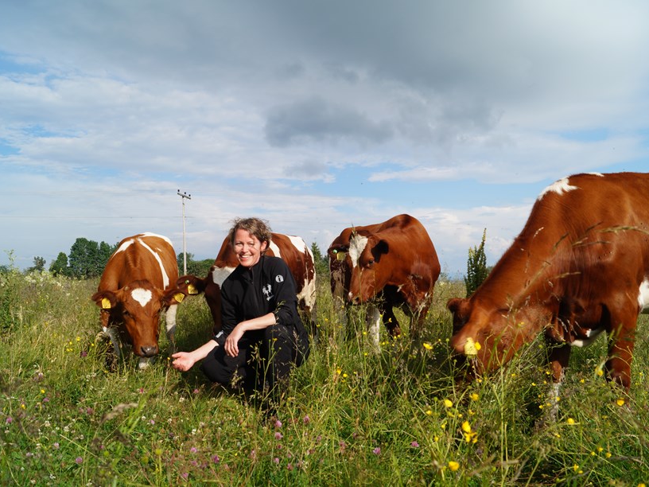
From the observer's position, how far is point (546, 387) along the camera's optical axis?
13.4 ft

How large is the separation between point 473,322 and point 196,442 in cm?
212

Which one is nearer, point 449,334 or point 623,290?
point 623,290

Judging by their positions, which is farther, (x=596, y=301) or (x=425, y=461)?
(x=596, y=301)

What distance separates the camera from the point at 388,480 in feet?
8.01

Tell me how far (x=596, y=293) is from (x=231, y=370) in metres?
3.42

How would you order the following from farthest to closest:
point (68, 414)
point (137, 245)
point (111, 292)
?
point (137, 245), point (111, 292), point (68, 414)

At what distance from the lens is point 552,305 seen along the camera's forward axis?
4.37 meters

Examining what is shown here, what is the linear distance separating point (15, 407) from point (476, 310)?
3873 mm

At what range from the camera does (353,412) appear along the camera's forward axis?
12.6 feet

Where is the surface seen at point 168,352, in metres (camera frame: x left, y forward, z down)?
(2.17, 7.03, 1.51)

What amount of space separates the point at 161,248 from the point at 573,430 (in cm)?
759

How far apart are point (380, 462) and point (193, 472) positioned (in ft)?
3.44

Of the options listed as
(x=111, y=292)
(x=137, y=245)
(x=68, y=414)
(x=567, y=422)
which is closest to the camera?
(x=567, y=422)

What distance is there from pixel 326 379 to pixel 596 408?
2.23m

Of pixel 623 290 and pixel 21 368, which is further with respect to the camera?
pixel 21 368

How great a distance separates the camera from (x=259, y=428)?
163 inches

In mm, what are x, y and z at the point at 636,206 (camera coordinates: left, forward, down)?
(-2976, 4698, -352)

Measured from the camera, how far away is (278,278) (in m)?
4.78

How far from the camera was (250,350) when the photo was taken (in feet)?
16.0

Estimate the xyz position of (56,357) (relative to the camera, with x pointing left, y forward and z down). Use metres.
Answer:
(2.97, 5.66, 1.27)

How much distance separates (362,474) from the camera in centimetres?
223

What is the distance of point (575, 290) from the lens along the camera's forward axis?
4.42 metres
